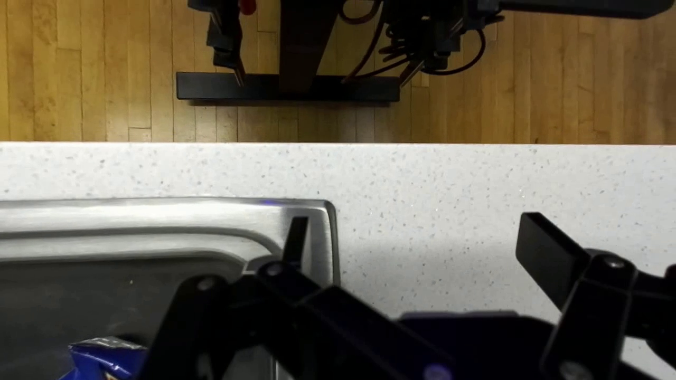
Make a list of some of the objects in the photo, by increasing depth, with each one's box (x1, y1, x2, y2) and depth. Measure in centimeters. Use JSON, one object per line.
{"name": "blue plastic bag", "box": [60, 337, 146, 380], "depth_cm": 33.1}
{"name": "stainless steel sink", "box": [0, 198, 339, 380], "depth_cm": 35.1}

